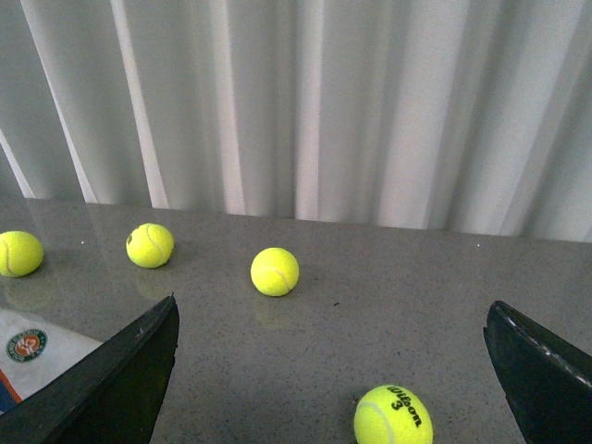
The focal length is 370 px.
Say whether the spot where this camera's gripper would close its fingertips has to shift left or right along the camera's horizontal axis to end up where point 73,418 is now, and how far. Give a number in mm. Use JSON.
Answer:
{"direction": "left", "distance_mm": 45}

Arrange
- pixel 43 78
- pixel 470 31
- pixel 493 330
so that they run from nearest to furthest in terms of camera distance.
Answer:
pixel 493 330 < pixel 470 31 < pixel 43 78

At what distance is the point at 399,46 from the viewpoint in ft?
1.79

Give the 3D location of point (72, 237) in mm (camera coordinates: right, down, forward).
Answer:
(-392, 19, 640)

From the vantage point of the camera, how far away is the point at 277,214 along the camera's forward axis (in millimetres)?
746

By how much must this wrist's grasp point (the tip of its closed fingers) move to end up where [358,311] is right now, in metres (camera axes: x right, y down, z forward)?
(0.076, 0.092, 0.398)

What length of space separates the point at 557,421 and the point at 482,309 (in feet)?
1.58

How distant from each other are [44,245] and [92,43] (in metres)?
0.34

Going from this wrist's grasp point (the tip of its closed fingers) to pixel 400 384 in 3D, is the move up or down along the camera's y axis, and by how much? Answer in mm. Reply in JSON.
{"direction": "down", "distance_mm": 151}

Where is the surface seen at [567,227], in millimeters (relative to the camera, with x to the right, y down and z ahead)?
(495, 1, 666)

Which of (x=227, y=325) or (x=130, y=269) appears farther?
(x=130, y=269)

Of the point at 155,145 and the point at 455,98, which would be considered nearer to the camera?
the point at 455,98

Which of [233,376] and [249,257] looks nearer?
[233,376]

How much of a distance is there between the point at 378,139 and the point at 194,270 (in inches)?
14.73

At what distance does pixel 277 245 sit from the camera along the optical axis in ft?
2.08

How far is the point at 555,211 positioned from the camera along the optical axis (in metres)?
0.66

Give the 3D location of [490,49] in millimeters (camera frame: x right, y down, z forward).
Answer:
(290, -264, 545)

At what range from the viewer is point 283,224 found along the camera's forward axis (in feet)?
2.28

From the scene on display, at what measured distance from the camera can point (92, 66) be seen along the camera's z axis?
0.62 meters

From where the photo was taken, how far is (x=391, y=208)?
688mm

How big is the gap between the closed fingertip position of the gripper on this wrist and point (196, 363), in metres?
0.37

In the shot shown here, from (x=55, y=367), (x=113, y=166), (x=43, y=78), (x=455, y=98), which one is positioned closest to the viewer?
(x=55, y=367)

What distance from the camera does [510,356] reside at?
0.290 ft

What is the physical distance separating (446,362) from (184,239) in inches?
17.76

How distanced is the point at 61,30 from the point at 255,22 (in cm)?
30.8

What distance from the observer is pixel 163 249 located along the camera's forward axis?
0.56m

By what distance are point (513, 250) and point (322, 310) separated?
377mm
